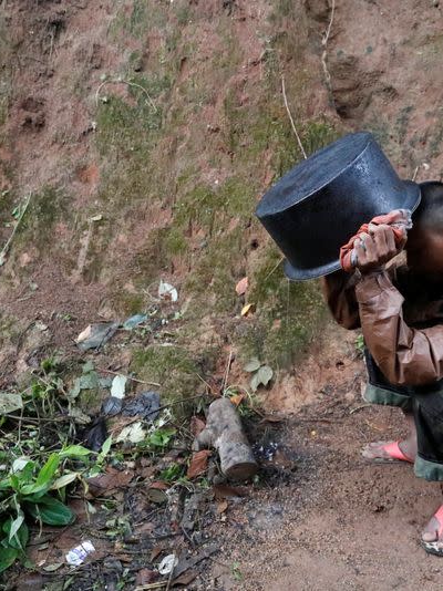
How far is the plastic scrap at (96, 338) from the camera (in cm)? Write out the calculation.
Edge pixels: (80, 350), (111, 322)
Physical size ≈ 25.7 cm
Size in pixels = √((111 − 80)² + (350 − 322)²) = 42 px
Focal length ≈ 660 px
Distance from the camera = focal length × physical size ÷ size in pixels = 660 × 25.7 ÷ 42 = 403.9 cm
